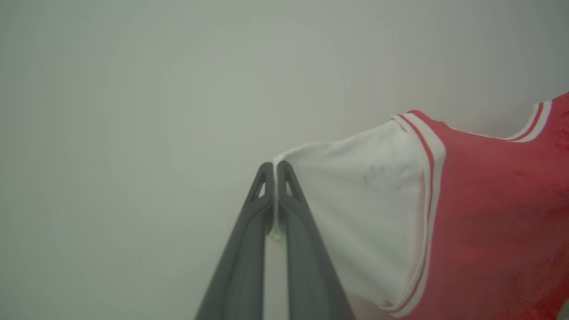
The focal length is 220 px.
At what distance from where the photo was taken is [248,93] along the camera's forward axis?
34.8 centimetres

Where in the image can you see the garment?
[488,213]
